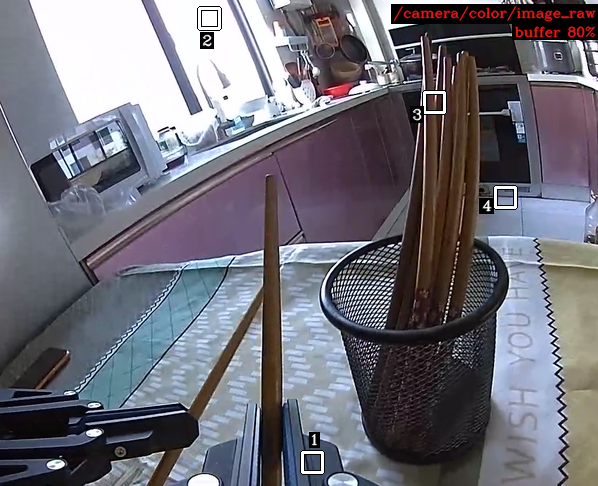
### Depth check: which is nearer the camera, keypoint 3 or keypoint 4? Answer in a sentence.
Between keypoint 3 and keypoint 4, the lens is nearest to keypoint 3.

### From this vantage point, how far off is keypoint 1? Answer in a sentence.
Keypoint 1 lies at roughly 8.1 cm from the camera.

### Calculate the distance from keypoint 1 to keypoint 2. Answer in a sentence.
The estimated distance from keypoint 2 to keypoint 1 is 246.2 cm.

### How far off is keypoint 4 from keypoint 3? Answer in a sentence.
The actual distance between keypoint 3 and keypoint 4 is close to 233.2 cm.

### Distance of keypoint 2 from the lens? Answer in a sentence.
The distance from the camera to keypoint 2 is 195.0 cm.

